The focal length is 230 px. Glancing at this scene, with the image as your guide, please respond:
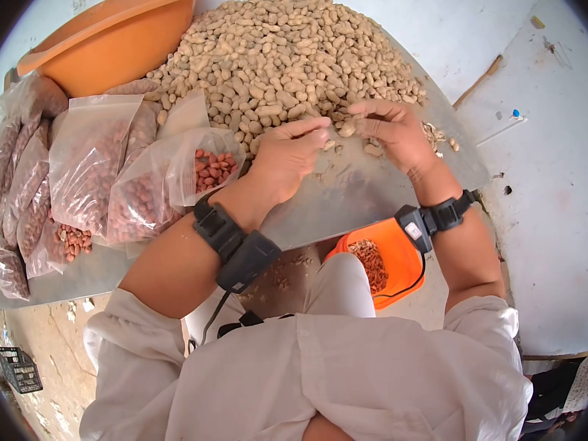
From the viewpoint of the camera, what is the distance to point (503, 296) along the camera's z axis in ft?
0.638

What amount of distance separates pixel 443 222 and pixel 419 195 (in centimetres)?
5.2

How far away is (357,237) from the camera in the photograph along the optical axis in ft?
3.373

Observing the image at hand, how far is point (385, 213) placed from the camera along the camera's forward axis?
0.339m

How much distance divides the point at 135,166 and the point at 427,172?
0.354 metres

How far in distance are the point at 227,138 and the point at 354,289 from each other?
18.52 inches

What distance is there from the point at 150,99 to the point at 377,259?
106.0 cm

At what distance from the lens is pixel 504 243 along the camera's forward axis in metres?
1.301

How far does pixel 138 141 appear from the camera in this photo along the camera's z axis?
0.270 m

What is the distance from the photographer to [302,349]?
0.686ft

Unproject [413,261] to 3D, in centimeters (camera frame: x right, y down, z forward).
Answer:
(52.5, 18.2, 87.9)

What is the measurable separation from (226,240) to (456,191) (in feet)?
0.932

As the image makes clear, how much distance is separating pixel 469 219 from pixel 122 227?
45.0 cm

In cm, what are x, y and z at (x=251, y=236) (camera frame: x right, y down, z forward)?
(-4.1, 1.6, 21.8)

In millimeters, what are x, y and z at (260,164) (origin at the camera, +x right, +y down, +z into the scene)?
(-37, -64, 247)

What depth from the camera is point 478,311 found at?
0.611ft

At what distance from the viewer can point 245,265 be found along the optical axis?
21.3cm

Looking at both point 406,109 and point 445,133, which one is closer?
point 406,109

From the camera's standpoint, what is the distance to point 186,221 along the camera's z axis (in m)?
0.221
